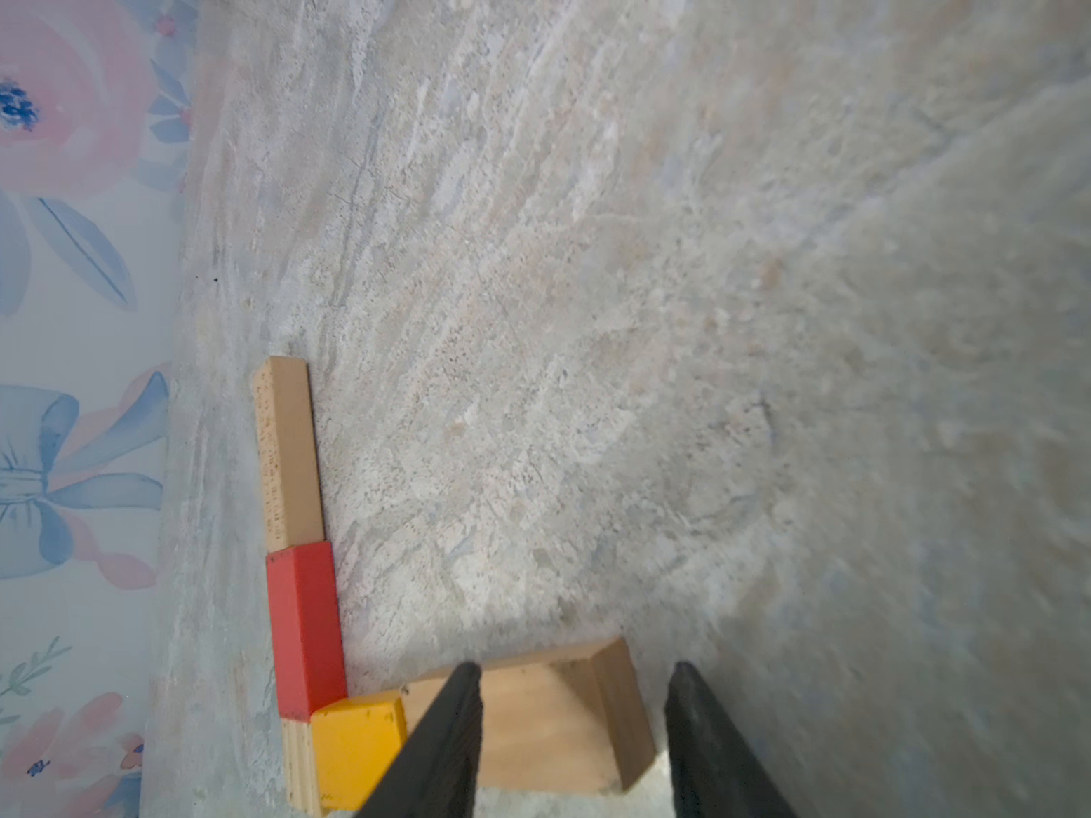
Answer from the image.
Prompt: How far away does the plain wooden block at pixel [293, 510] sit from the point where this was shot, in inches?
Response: Approximately 7.4 inches.

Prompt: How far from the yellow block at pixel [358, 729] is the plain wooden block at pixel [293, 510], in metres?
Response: Approximately 0.083 metres.

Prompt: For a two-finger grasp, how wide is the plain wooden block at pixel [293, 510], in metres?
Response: Approximately 0.023 metres.

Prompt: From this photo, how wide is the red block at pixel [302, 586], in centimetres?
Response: Approximately 2.9 centimetres.

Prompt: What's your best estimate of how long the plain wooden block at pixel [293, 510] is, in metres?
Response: Approximately 0.075 metres.

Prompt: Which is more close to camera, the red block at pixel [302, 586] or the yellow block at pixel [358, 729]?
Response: The yellow block.

